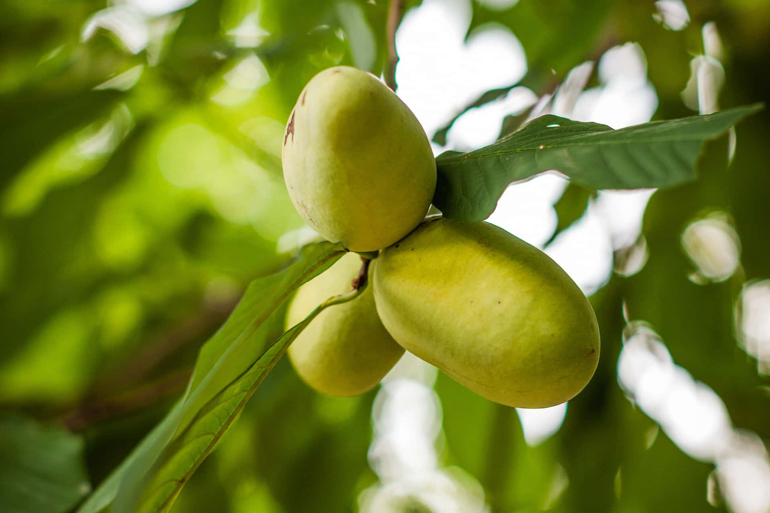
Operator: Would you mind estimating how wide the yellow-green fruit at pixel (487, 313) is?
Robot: I'd estimate 2.4 inches.
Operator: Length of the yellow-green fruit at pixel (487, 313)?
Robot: It's about 3.7 inches long.
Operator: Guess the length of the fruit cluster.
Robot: About 6.1 inches.
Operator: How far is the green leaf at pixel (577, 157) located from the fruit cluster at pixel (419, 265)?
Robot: roughly 3.3 inches
